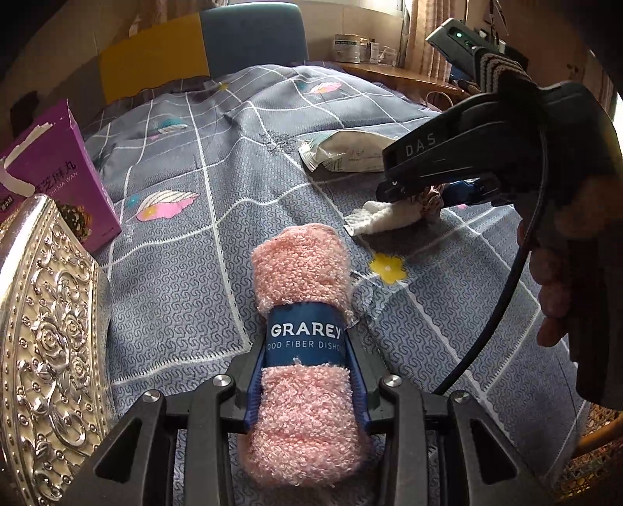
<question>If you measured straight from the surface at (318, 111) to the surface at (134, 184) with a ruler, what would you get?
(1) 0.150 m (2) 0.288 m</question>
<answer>2</answer>
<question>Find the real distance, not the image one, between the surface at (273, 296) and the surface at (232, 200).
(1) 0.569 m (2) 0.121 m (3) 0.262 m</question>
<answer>2</answer>
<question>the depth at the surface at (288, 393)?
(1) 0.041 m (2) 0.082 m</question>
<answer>2</answer>
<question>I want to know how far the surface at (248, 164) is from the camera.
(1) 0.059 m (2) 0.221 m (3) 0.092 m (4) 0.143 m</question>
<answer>2</answer>
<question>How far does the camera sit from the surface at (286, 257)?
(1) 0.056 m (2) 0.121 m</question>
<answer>2</answer>
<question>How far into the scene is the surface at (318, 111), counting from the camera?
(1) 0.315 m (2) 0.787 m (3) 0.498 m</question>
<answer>1</answer>
